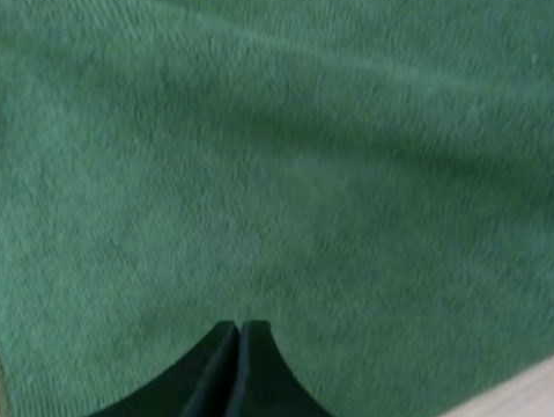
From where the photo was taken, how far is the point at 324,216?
152 mm

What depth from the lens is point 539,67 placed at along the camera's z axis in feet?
0.473

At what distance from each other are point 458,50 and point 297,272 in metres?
0.093

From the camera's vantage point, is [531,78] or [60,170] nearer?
[531,78]

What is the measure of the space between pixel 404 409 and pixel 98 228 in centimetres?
12.4

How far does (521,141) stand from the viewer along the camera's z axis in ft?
0.466

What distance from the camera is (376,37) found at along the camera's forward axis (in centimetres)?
15.5

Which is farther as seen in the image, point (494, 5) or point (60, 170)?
point (60, 170)

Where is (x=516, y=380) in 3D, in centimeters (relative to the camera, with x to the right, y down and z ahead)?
(7.8, 5.6, 14.0)

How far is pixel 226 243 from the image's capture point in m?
0.157

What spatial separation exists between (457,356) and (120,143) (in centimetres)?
13.8

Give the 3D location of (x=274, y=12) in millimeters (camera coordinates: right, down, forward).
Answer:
(-1, -71, 162)

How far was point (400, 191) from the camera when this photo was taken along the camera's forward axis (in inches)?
5.83

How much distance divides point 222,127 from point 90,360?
96 millimetres

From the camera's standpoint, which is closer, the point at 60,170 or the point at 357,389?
the point at 357,389

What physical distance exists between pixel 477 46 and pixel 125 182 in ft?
0.433

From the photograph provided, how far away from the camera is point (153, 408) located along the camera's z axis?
68mm

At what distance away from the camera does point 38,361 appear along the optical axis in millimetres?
167

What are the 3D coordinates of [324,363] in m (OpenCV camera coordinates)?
(0.016, 0.051, 0.146)

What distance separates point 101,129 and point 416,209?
0.385ft

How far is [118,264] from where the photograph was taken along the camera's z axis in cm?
16.3
